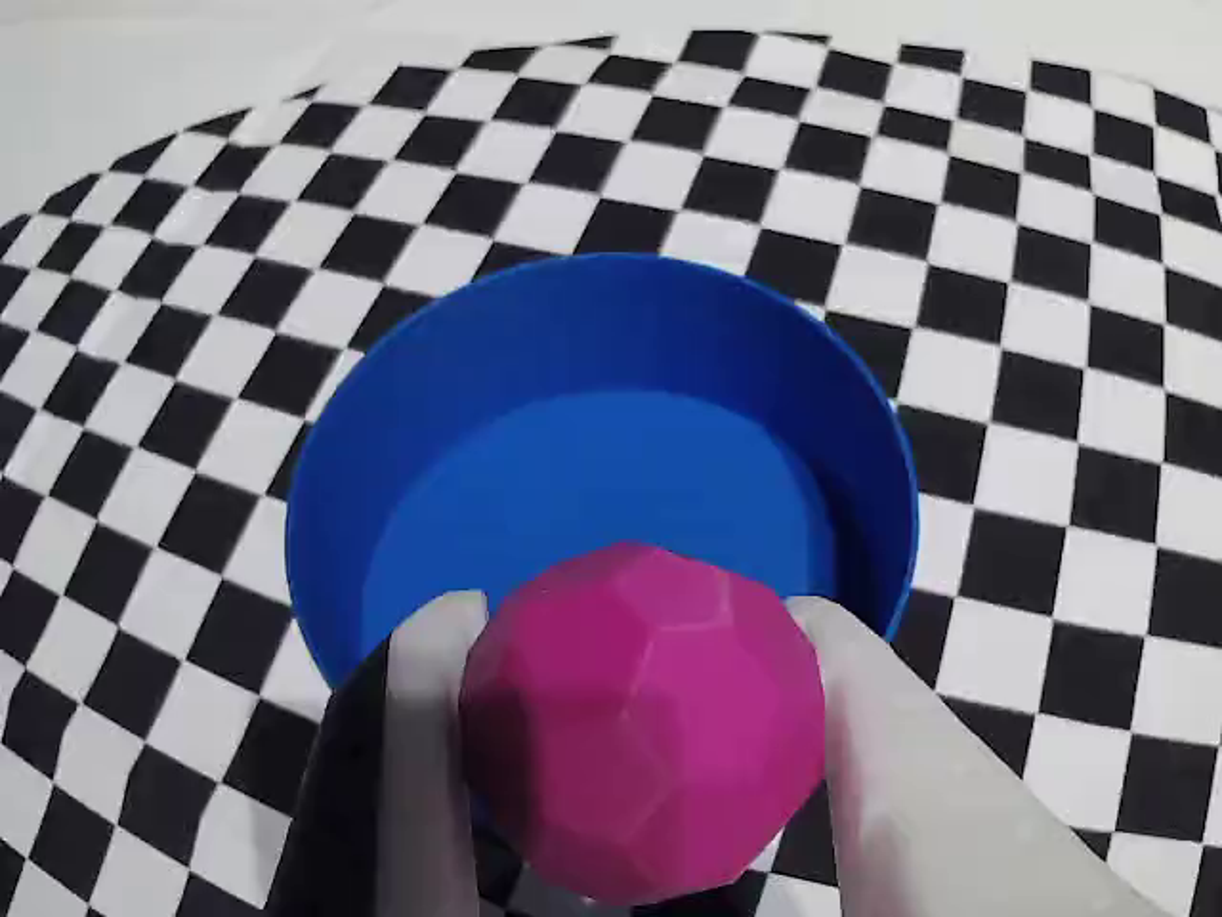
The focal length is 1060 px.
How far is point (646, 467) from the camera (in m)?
0.21
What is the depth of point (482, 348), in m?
0.20
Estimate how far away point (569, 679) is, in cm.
8.7
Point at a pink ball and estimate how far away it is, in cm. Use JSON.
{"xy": [642, 698], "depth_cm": 8.3}
